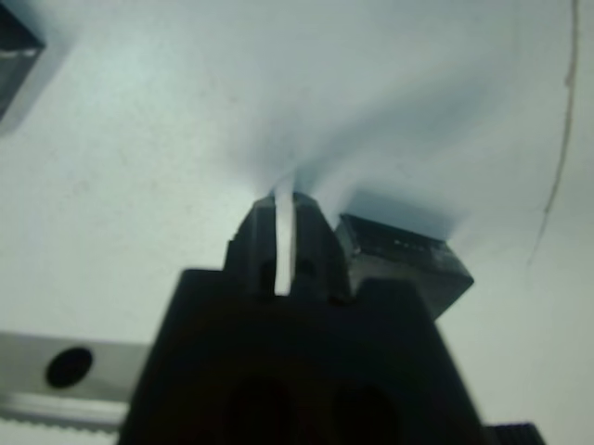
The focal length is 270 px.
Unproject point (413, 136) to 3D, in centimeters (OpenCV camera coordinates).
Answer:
(4.9, -3.2, 10.1)

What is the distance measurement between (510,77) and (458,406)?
0.332 ft

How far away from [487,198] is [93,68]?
0.16 metres

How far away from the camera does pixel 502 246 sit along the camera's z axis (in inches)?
5.04

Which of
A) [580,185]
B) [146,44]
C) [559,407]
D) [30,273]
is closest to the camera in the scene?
[146,44]

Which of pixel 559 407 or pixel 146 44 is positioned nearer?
pixel 146 44

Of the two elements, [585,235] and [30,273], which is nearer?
[585,235]

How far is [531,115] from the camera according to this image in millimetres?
93

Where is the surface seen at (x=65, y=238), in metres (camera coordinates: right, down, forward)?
(-0.108, 0.007, 0.137)

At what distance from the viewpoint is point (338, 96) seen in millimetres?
94

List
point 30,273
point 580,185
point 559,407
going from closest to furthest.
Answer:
point 580,185 → point 30,273 → point 559,407

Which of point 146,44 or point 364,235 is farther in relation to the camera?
point 364,235

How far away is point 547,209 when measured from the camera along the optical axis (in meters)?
0.12

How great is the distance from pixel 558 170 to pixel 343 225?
8.5 cm

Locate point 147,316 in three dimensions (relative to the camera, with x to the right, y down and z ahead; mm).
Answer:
(-84, 59, 173)

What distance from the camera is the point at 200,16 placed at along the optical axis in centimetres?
8.3

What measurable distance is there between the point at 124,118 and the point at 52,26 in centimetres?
3.3

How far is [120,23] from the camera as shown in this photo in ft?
0.28

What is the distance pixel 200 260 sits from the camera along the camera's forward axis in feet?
0.47

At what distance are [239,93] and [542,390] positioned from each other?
1.025 ft

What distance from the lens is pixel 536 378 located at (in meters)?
0.20

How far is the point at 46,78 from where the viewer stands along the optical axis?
9.4cm
